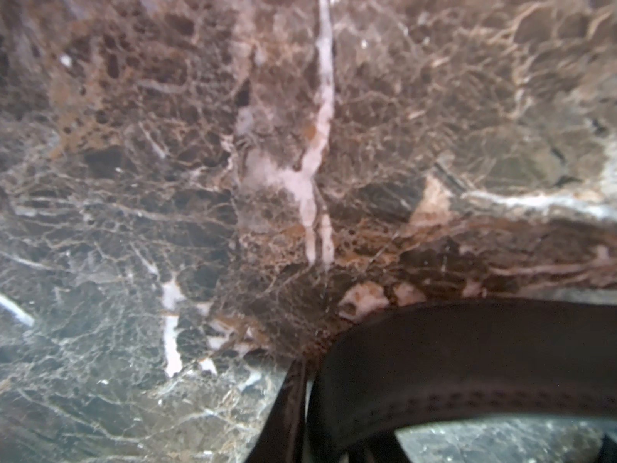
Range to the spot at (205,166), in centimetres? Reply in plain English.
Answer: The distance from the camera to the spot at (205,166) is 7.6 cm.
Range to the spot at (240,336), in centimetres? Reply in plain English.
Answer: The distance from the camera to the spot at (240,336) is 9.3 cm.
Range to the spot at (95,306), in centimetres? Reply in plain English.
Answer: The distance from the camera to the spot at (95,306) is 9.9 cm.
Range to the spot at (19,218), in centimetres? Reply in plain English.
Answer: The distance from the camera to the spot at (19,218) is 9.1 cm.
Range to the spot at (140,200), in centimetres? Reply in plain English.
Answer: The distance from the camera to the spot at (140,200) is 8.3 cm.
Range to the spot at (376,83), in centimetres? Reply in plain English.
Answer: The distance from the camera to the spot at (376,83) is 6.2 cm.
